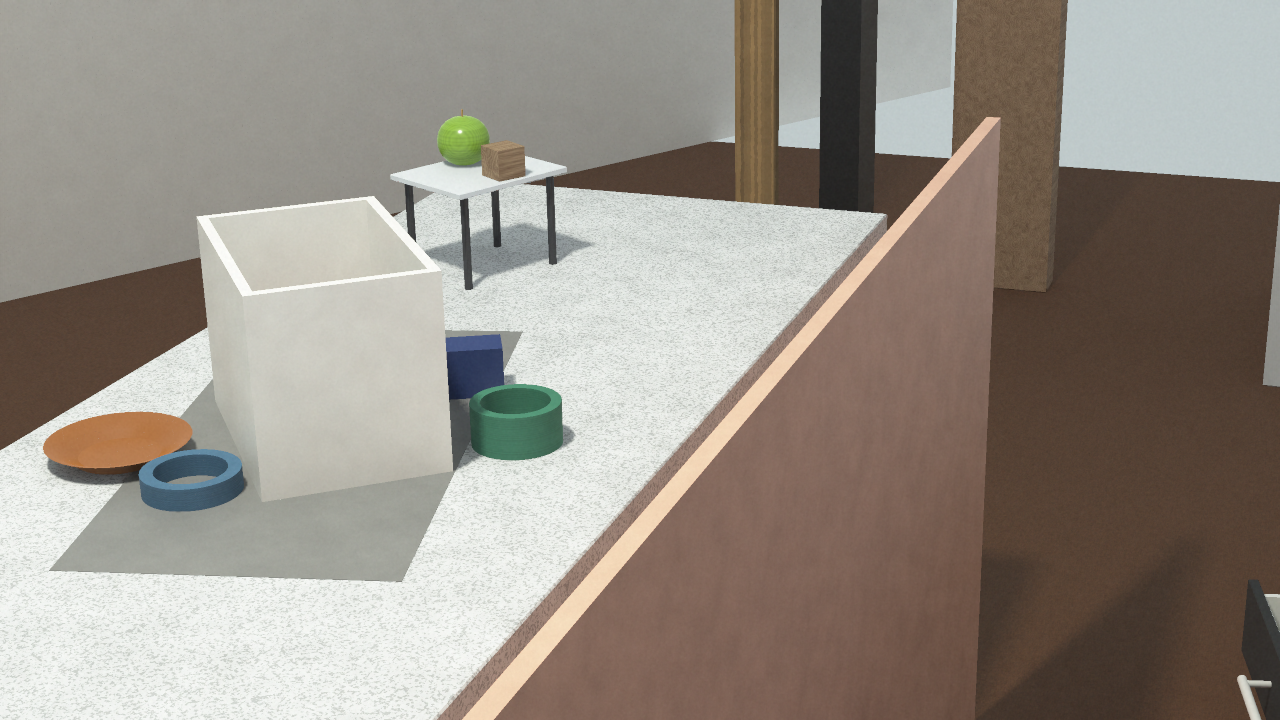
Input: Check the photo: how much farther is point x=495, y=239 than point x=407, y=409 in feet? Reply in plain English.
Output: Something like 2.5 ft.
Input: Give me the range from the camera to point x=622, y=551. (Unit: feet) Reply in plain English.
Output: I'd say 5.1 ft.
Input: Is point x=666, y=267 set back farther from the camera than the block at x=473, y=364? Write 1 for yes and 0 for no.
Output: 1
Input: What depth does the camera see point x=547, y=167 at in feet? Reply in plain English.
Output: The camera is 8.9 ft from point x=547, y=167.
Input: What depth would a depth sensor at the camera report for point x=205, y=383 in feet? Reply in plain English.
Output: 7.7 ft, roughly.
